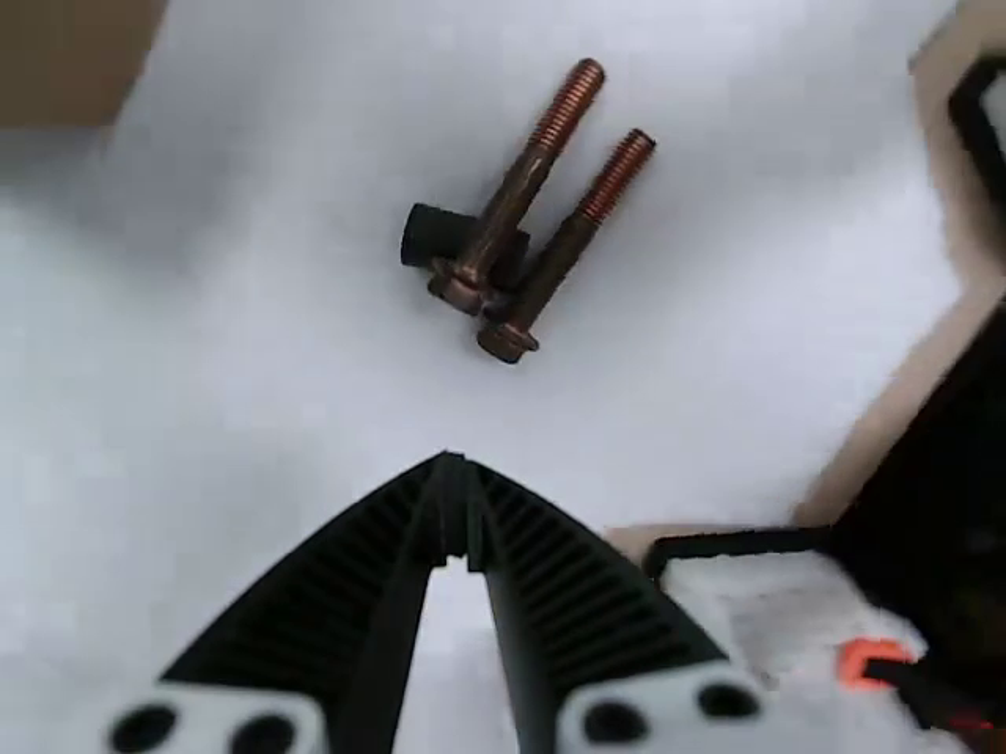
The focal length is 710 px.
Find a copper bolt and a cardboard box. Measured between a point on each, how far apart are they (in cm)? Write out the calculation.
Copper bolt: pixel (508, 338), depth: about 20.2 cm
Cardboard box: pixel (71, 54), depth: about 17.3 cm
Difference across the image: about 12.6 cm
Depth difference = 20.2 - 17.3 = 2.9 cm
Distance = sqrt(difference across the image^2 + depth difference^2) = sqrt(12.6^2 + 2.9^2) = 12.9 cm
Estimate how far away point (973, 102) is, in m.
0.186
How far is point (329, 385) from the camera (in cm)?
22.6
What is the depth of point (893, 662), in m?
0.219
